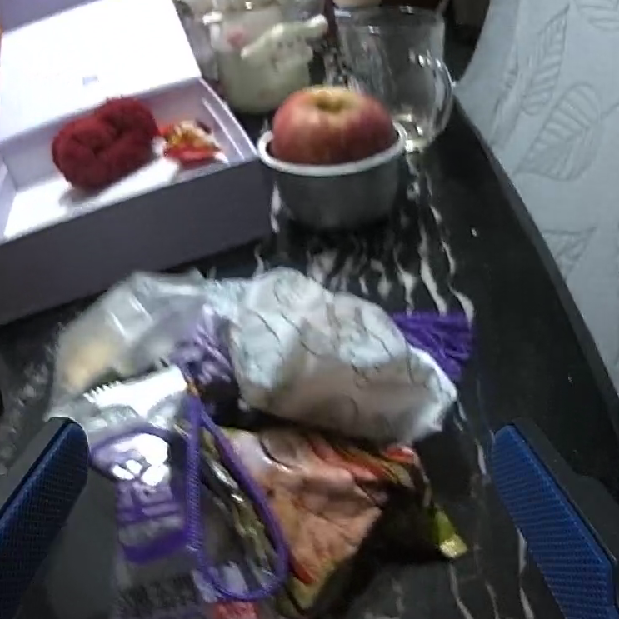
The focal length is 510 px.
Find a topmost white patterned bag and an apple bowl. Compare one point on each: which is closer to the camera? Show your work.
Topmost white patterned bag: pixel (327, 362), depth ≈ 16.9 cm
Apple bowl: pixel (336, 187), depth ≈ 29.9 cm
Compare the depths: 16.9 < 29.9
Answer: topmost white patterned bag
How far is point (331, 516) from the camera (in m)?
0.15
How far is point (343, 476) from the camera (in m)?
0.15
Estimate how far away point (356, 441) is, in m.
0.18
